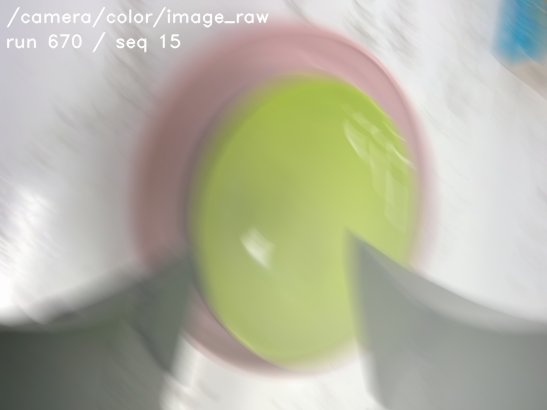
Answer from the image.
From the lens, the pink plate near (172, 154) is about 16.1 cm away.
